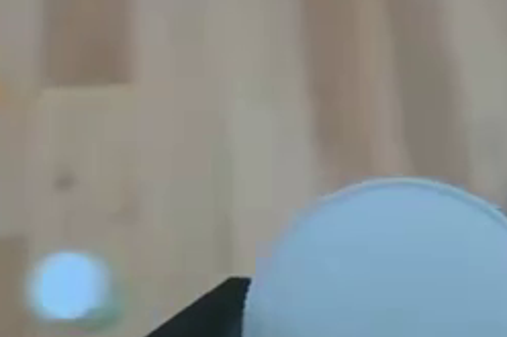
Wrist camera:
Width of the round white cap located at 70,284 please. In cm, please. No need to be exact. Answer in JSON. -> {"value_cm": 3}
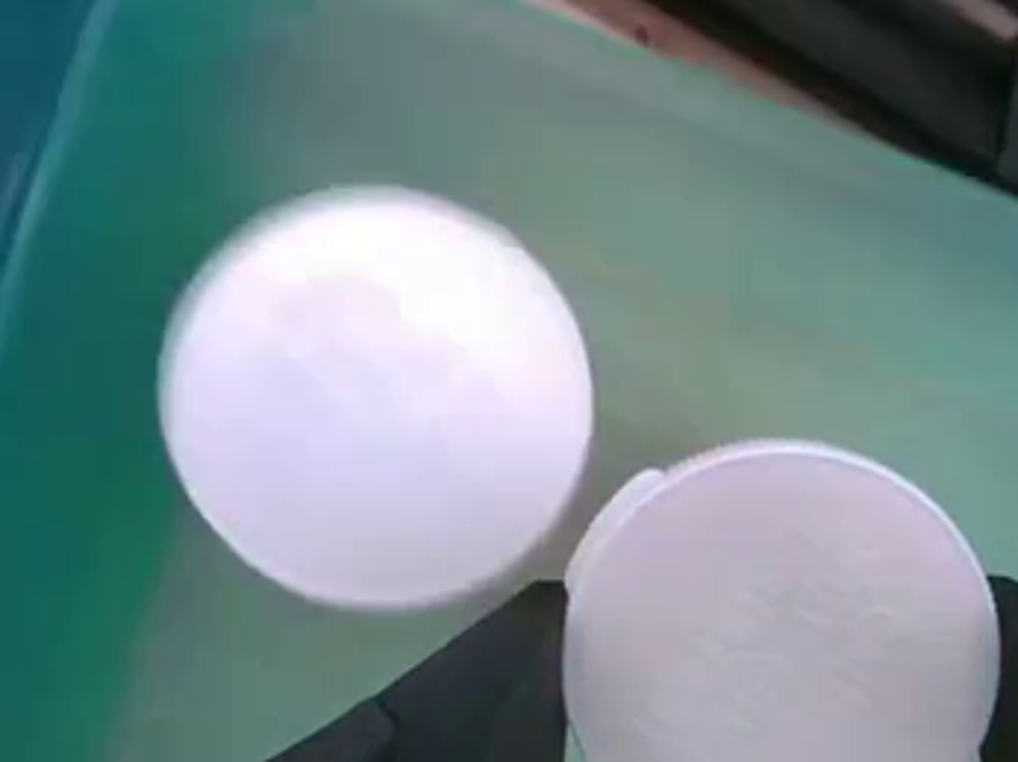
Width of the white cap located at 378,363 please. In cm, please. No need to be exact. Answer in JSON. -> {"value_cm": 5}
